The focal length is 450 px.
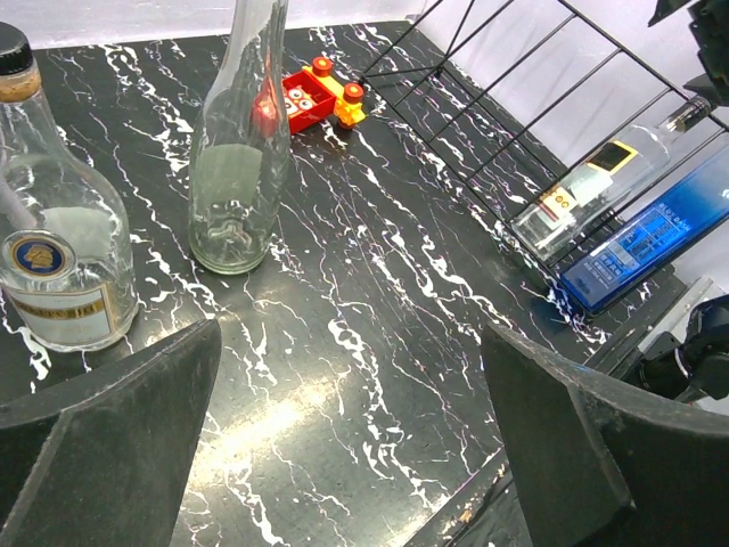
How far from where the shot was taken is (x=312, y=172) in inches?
22.95

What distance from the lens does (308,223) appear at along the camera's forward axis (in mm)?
532

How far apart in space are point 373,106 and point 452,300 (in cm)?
35.7

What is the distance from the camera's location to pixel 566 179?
0.564 metres

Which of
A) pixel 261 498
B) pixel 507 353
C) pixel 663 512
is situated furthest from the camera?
pixel 261 498

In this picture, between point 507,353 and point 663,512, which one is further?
point 507,353

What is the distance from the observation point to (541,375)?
10.3cm

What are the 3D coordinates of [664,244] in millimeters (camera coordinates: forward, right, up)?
(517, 361, 38)

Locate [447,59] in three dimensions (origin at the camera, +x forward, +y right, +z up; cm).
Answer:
(84.6, 17.4, 41.5)

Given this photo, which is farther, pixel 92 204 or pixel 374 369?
pixel 374 369

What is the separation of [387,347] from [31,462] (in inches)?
16.52

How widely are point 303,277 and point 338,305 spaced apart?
0.163 ft

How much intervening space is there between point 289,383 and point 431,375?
15.0cm

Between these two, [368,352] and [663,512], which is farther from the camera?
[368,352]

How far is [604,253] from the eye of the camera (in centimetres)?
54.2

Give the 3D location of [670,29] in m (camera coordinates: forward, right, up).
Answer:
(0.621, 0.443, 0.349)

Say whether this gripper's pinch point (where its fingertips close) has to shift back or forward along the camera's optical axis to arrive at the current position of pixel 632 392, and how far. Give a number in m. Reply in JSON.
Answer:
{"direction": "back", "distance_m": 0.062}

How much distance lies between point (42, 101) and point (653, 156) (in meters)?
0.603

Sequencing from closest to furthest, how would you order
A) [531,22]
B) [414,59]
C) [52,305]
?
[52,305] → [531,22] → [414,59]

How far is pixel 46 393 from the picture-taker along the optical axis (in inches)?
3.29

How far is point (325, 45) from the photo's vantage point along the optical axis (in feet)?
2.528

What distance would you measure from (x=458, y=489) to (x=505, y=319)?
21.5cm

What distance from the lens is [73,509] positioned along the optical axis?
7.3 centimetres

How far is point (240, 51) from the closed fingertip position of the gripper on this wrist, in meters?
0.237

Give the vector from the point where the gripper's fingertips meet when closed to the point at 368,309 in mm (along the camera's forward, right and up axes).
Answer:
(342, 15, -17)

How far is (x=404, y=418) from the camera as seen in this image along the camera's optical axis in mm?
432

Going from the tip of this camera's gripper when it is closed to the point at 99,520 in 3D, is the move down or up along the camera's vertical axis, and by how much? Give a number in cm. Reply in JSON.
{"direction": "down", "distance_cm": 2.6}
